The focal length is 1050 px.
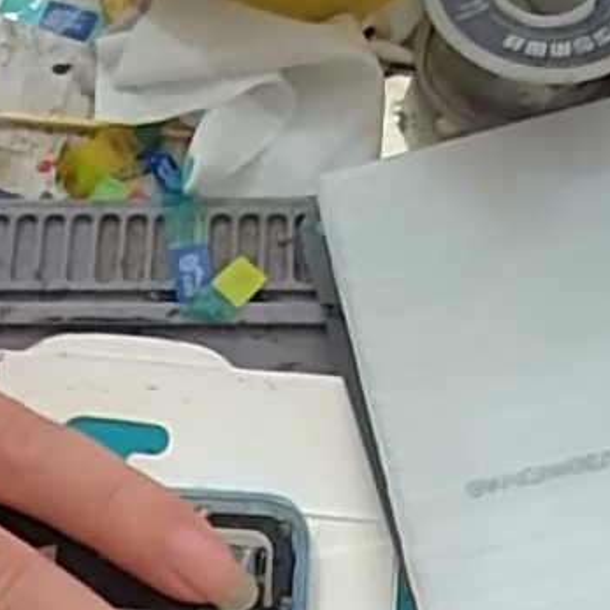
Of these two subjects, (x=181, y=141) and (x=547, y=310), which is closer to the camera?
(x=547, y=310)

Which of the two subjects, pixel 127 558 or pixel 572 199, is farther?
pixel 572 199

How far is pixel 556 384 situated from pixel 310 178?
0.073 metres

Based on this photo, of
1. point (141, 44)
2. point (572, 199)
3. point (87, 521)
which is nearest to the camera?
point (87, 521)

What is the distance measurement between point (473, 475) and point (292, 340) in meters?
0.049

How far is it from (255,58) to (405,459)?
10.1 centimetres

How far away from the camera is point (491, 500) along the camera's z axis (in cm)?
21.0

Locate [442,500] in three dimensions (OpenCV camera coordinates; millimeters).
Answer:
(26, 37, 210)

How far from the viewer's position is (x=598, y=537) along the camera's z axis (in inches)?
7.99

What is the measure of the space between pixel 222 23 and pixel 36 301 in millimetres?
81

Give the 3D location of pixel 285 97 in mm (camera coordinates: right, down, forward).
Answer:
(-5, -51, 253)

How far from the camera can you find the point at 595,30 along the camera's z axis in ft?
0.731

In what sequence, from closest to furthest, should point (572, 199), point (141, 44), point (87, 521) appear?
point (87, 521) < point (572, 199) < point (141, 44)

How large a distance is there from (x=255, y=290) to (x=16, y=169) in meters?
0.071

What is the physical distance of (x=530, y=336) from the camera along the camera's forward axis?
8.68 inches

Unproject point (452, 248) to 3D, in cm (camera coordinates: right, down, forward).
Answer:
(3.2, -1.3, 23.0)

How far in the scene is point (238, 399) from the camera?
228mm

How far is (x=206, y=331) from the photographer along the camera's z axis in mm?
235

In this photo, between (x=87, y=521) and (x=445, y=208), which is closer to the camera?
(x=87, y=521)

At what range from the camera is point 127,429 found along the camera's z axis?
226 mm

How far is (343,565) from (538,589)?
39 millimetres

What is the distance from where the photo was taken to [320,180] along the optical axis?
0.242 meters

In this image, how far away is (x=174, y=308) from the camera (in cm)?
23.6
